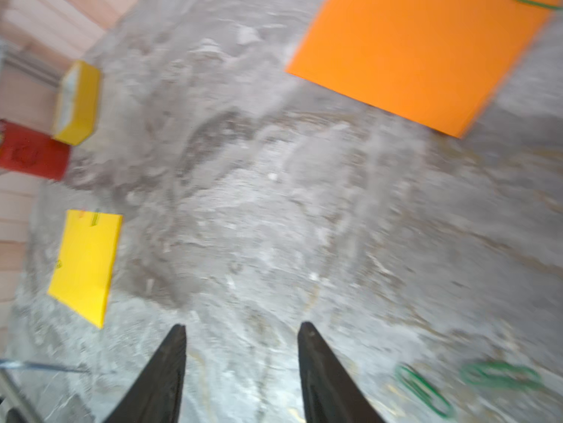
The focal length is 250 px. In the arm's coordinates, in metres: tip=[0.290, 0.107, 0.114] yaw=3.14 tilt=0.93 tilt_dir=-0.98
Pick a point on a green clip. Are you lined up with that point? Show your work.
Green clip: pixel (491, 373)
Where the gripper would land, going straight down: (335, 306)
Offset right in the picture ≈ 0.076 m
Offset up in the picture ≈ -0.023 m
Picture right, in the arm's axes = (cos(yaw), sin(yaw)) = (cos(3.14), sin(3.14)) = (-1.000, 0.002)
Picture up, in the arm's axes = (-sin(yaw), cos(yaw)) = (-0.002, -1.000)
Move = offset right * picture right + offset up * picture up = 0.076 * (-1.000, 0.002) + (-0.023) * (-0.002, -1.000) = (-0.076, 0.023) m
New position = tip + move = (0.290, 0.107) + (-0.076, 0.023) = (0.214, 0.130) m
Length of the move = sqrt((-0.076)^2 + 0.023^2) = 0.079 m
Lined up (within 0.02 m)? 0.079 >= 0.02, so no
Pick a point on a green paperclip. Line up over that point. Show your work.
Green paperclip: pixel (411, 380)
Where the gripper would land, going straight down: (335, 306)
Offset right in the picture ≈ 0.041 m
Offset up in the picture ≈ -0.033 m
Picture right, in the arm's axes = (cos(yaw), sin(yaw)) = (cos(3.14), sin(3.14)) = (-1.000, 0.002)
Picture up, in the arm's axes = (-sin(yaw), cos(yaw)) = (-0.002, -1.000)
Move = offset right * picture right + offset up * picture up = 0.041 * (-1.000, 0.002) + (-0.033) * (-0.002, -1.000) = (-0.041, 0.033) m
New position = tip + move = (0.290, 0.107) + (-0.041, 0.033) = (0.249, 0.140) m
Length of the move = sqrt((-0.041)^2 + 0.033^2) = 0.053 m
Lined up before moving (within 0.02 m)? 0.053 >= 0.02, so no
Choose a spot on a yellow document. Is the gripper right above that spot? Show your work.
Yellow document: pixel (80, 283)
Where the gripper would land, going straight down: (335, 306)
Offset right in the picture ≈ -0.417 m
Offset up in the picture ≈ -0.002 m
Picture right, in the arm's axes = (cos(yaw), sin(yaw)) = (cos(3.14), sin(3.14)) = (-1.000, 0.002)
Picture up, in the arm's axes = (-sin(yaw), cos(yaw)) = (-0.002, -1.000)
Move = offset right * picture right + offset up * picture up = -0.417 * (-1.000, 0.002) + (-0.002) * (-0.002, -1.000) = (0.417, 0.001) m
New position = tip + move = (0.290, 0.107) + (0.417, 0.001) = (0.707, 0.108) m
Length of the move = sqrt(0.417^2 + 0.001^2) = 0.417 m
Lined up (within 0.02 m)? 0.417 >= 0.02, so no
